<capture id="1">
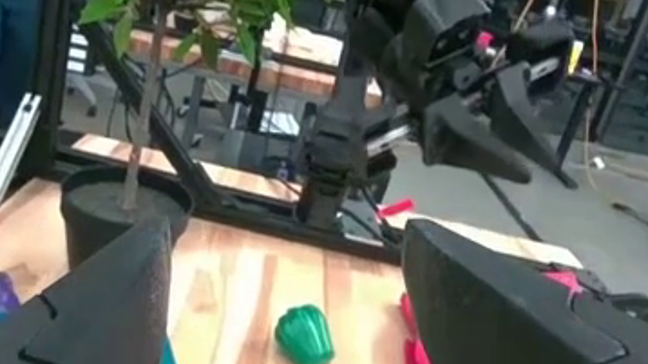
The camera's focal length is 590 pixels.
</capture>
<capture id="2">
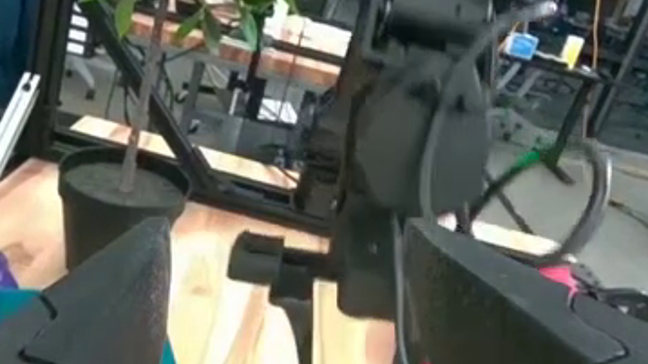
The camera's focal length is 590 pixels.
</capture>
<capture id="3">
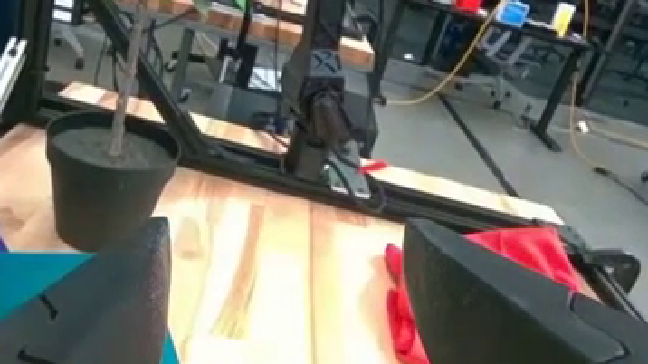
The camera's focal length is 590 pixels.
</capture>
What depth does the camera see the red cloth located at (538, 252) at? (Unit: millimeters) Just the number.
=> 670
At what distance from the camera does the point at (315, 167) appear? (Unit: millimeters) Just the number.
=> 740
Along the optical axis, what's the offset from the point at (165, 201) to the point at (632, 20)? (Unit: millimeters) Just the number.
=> 3921
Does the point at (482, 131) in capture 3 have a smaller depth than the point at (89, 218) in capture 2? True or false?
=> false
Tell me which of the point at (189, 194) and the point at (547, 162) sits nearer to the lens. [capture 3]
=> point at (189, 194)
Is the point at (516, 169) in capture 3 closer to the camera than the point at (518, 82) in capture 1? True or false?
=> false
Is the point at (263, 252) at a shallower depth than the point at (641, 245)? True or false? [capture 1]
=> true
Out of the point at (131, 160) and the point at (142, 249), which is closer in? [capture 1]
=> point at (142, 249)
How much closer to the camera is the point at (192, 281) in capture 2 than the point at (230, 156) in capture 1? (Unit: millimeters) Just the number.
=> 2263
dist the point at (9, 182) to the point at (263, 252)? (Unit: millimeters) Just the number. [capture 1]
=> 302
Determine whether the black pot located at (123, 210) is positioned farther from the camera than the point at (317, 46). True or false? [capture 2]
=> false
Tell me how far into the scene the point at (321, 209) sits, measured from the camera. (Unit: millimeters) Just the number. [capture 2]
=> 740
